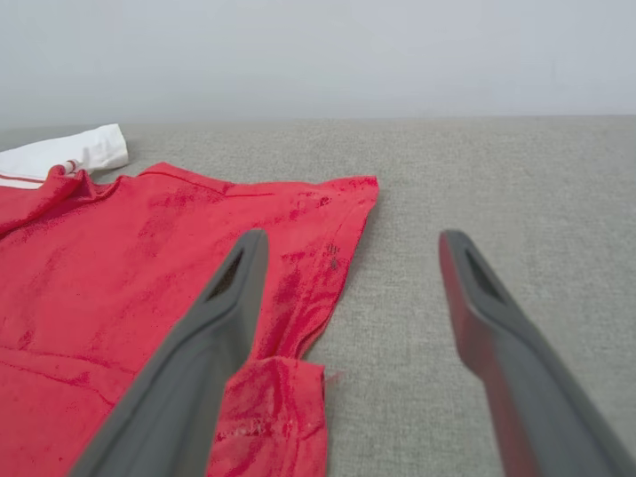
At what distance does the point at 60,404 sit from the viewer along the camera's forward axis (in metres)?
0.210

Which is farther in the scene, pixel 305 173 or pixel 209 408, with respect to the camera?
pixel 305 173

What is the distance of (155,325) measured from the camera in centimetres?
23.5

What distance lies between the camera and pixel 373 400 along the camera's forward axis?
0.192 m

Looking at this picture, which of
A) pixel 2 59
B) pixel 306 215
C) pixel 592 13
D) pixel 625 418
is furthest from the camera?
pixel 2 59

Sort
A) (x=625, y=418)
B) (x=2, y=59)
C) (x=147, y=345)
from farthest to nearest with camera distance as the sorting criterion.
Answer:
(x=2, y=59)
(x=147, y=345)
(x=625, y=418)

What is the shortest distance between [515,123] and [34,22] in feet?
1.966

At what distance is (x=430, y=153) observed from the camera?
328 mm

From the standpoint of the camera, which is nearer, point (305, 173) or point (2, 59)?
point (305, 173)

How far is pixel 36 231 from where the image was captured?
1.004 ft

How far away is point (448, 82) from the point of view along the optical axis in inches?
20.19

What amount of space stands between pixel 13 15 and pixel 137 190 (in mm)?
436

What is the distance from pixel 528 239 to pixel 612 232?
2.01 inches

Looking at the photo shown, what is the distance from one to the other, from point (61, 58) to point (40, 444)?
0.557 metres

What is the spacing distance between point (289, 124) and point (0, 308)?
25.7 cm

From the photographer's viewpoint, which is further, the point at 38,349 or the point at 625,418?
the point at 38,349

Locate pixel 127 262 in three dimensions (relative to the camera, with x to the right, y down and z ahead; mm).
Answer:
(-116, 14, 273)

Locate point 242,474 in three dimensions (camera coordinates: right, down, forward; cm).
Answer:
(-2.9, 9.2, 17.5)

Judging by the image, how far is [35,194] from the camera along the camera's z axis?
1.035 ft

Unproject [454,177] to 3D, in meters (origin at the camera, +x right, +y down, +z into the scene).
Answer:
(0.096, -0.044, 0.298)

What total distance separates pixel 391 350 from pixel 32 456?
0.541 ft

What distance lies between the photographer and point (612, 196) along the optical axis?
0.264m

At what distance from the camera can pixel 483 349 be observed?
0.078m
